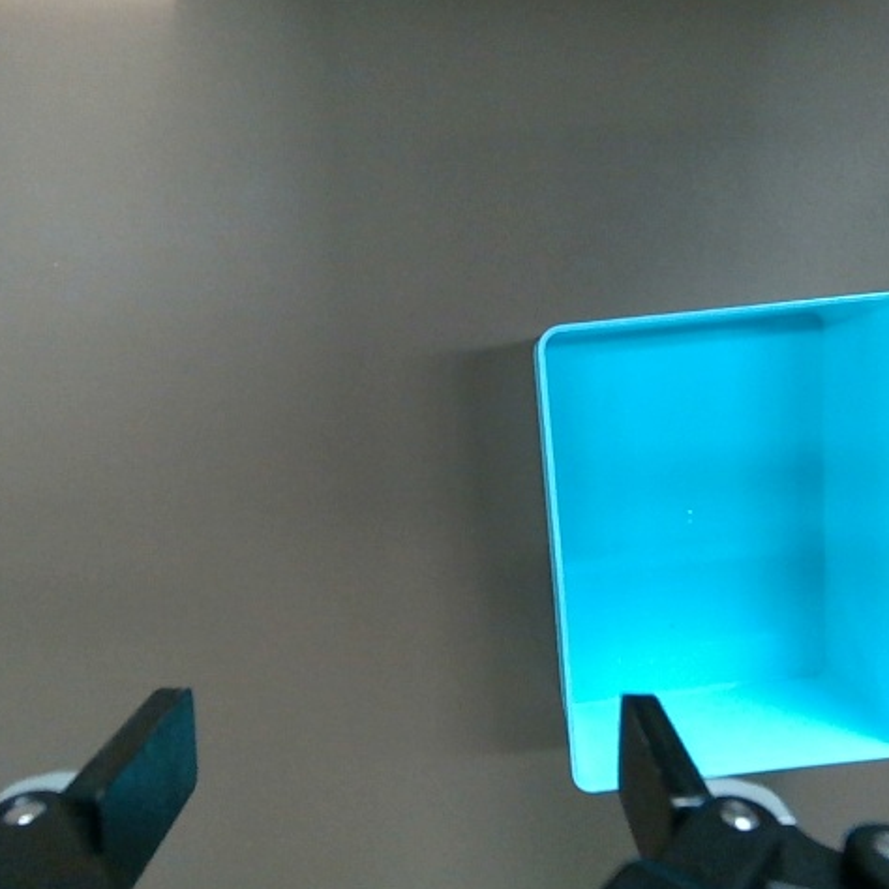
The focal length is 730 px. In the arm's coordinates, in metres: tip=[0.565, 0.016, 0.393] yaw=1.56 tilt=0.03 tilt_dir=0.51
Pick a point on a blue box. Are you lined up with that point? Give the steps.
Blue box: at (730, 447)
Spot straight below the gripper: (434, 452)
Error right in the picture ≈ 0.224 m
Error up in the picture ≈ -0.001 m
Picture right, in the arm's axes = (cos(yaw), sin(yaw)) = (cos(1.56), sin(1.56)) = (0.011, 1.000)
Picture up, in the arm's axes = (-sin(yaw), cos(yaw)) = (-1.000, 0.011)
Move = error right · picture right + error up · picture up = 0.224 · (0.011, 1.000) + (-0.001) · (-1.000, 0.011) = (0.003, 0.224) m
Target = tip + move = (0.565, 0.016) + (0.003, 0.224) = (0.568, 0.240) m
Length of the move = √(0.003² + 0.224²) = 0.224 m
Lined up (within 0.02 m)? 0.224 ≥ 0.02, so no
